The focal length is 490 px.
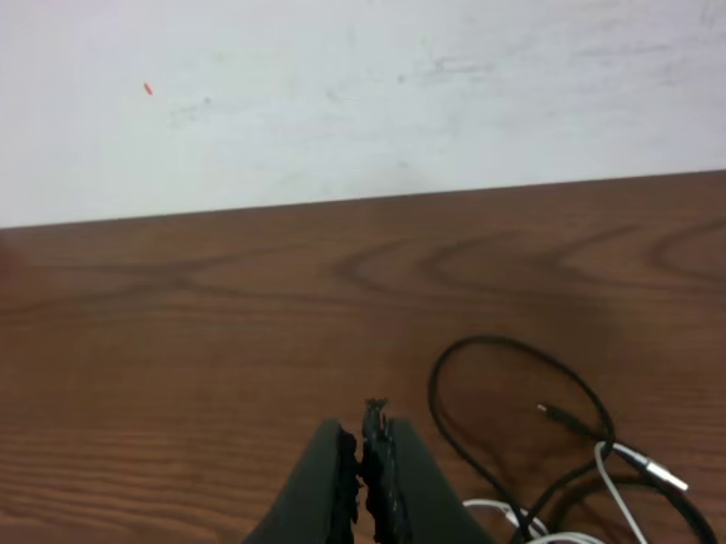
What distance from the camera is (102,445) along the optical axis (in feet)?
1.42

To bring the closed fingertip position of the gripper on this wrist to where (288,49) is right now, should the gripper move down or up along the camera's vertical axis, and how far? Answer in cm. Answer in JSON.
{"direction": "up", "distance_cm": 22.7}

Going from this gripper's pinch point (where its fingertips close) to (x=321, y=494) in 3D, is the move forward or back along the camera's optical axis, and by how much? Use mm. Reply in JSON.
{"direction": "back", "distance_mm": 31}

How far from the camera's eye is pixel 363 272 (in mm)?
492

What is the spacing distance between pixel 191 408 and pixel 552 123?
42.1 cm

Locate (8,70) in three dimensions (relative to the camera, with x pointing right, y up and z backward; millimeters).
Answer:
(-339, 193, -466)

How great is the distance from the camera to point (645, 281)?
16.67 inches

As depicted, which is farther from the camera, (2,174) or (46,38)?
(2,174)

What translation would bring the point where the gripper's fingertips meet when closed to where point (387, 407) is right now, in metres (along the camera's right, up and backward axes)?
(0.021, -0.077, -0.306)

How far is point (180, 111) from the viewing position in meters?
0.49

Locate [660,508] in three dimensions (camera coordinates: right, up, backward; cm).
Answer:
(19.6, -15.6, -32.0)

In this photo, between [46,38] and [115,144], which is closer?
[46,38]

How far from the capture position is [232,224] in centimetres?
57.5

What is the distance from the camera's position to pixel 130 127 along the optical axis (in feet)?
1.67

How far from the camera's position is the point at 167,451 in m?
0.42

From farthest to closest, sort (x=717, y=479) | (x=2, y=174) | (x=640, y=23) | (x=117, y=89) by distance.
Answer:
(x=2, y=174), (x=117, y=89), (x=640, y=23), (x=717, y=479)

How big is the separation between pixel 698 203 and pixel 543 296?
18.3cm

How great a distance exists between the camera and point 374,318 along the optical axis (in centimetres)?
45.7

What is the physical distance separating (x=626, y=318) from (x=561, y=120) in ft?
0.62

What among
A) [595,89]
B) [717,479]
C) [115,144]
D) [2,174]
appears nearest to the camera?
[717,479]

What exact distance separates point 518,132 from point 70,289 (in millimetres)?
519

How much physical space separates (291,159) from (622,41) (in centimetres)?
32.0

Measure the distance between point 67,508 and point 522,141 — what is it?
520mm

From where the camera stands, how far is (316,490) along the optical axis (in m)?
0.07

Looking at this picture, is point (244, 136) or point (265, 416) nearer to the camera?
point (265, 416)

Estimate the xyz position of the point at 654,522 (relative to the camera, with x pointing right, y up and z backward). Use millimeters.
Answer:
(190, -163, -316)

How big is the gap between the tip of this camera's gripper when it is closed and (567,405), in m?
0.33
